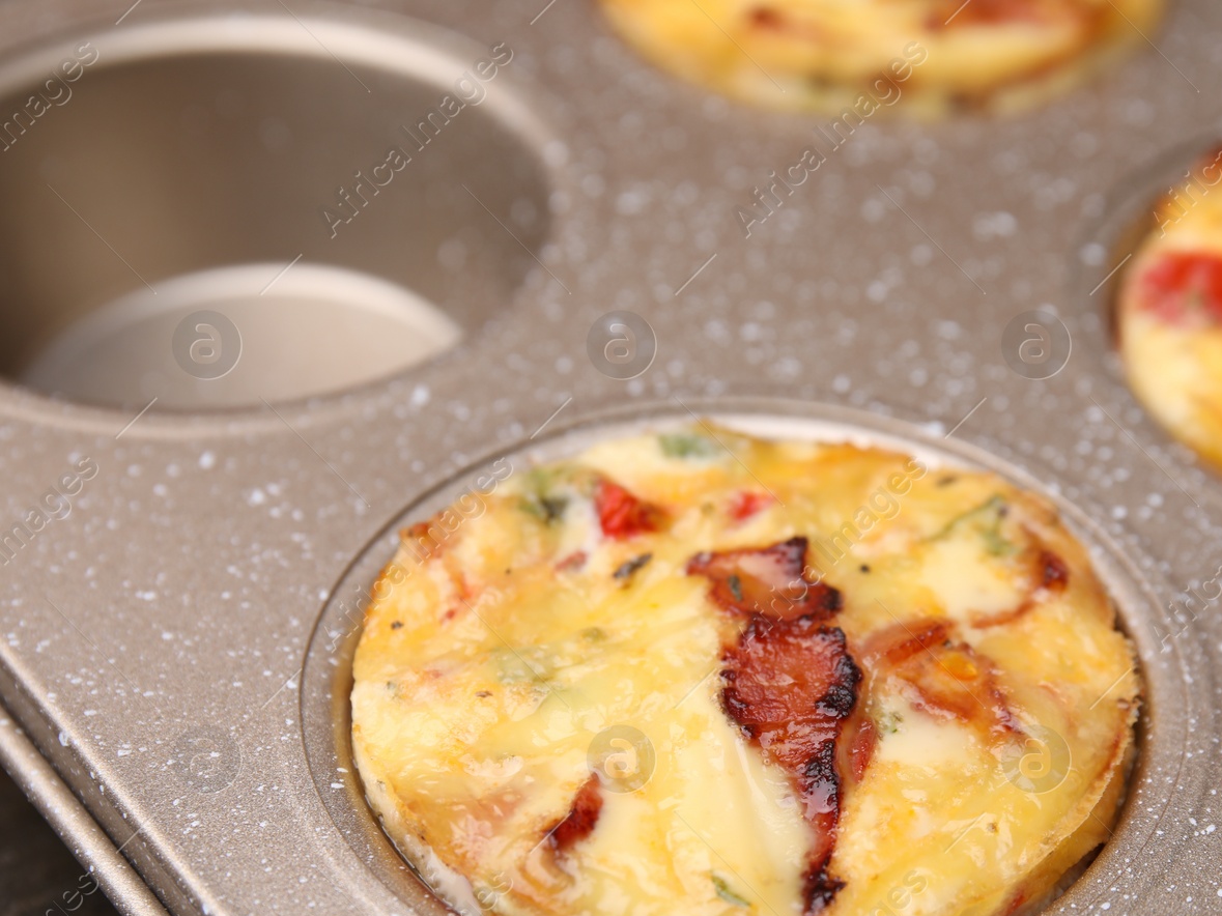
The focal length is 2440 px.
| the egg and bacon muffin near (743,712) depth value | 208 mm |
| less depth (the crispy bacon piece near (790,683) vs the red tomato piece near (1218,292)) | The crispy bacon piece |
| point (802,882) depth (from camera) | 200 mm |
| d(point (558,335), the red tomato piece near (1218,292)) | 69 mm |
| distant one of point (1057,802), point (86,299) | Point (86,299) |
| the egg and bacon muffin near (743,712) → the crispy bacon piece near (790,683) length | 5 mm |
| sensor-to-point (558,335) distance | 251 mm |
